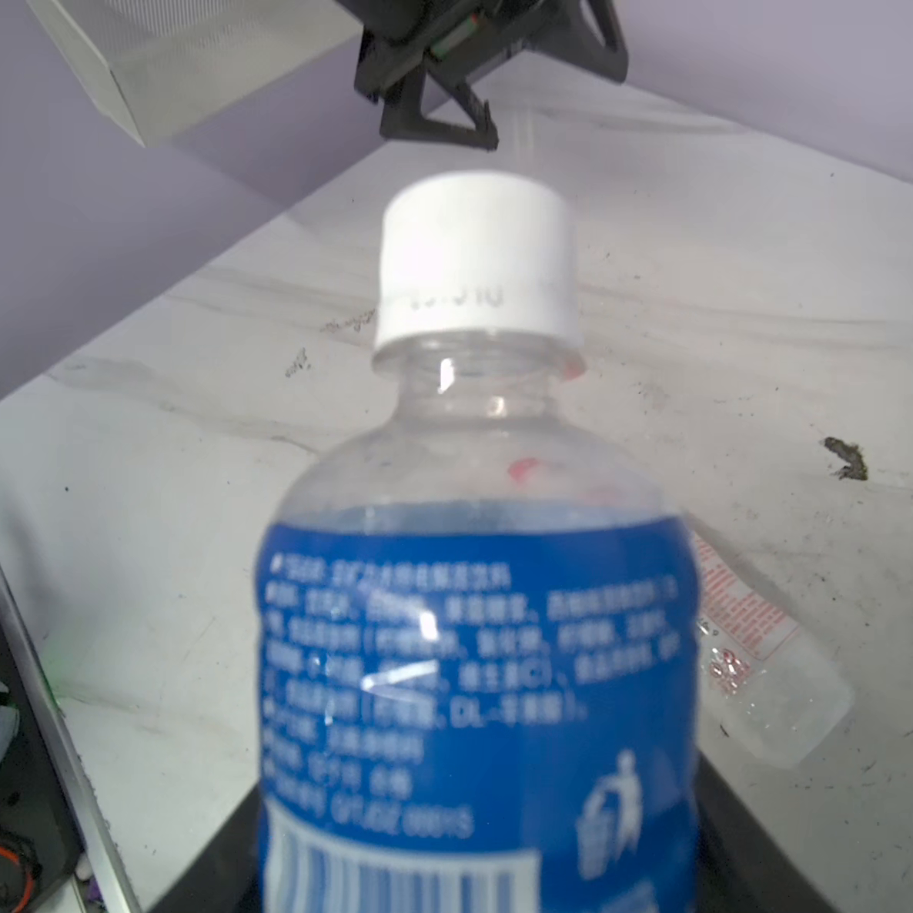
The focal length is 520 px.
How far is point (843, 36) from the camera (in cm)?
45.1
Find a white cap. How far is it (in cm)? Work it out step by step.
Position in the image: (479, 232)
Edges: (478, 171), (478, 329)
Span in pixels = 329 − 171 = 158 px
Physical span ≈ 2.1 cm
Distance from the camera = focal length × physical span / span in pixels = 520 × 2.1 / 158 = 6.9 cm
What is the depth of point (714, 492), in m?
0.324
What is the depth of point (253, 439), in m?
0.386
